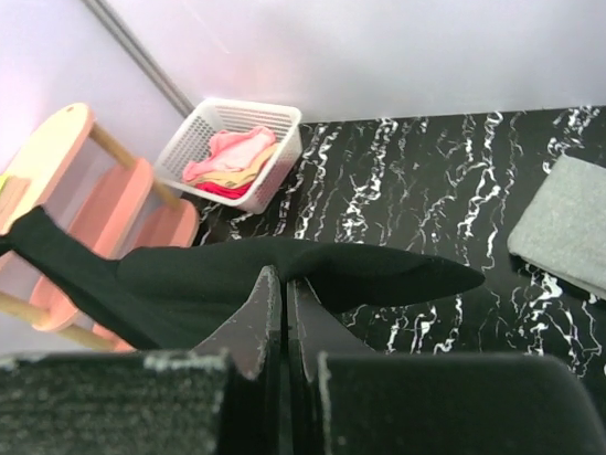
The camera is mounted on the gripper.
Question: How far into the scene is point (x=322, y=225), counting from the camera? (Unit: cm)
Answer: Close to 87.2 cm.

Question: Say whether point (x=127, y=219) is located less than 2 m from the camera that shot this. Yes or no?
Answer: yes

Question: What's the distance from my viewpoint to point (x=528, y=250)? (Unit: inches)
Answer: 25.4 in from the camera.

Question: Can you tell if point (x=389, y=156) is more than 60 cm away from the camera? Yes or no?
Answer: yes

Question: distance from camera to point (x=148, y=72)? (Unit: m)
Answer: Looks like 1.031 m.

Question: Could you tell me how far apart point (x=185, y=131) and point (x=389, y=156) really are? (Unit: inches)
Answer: Close to 20.7 in.

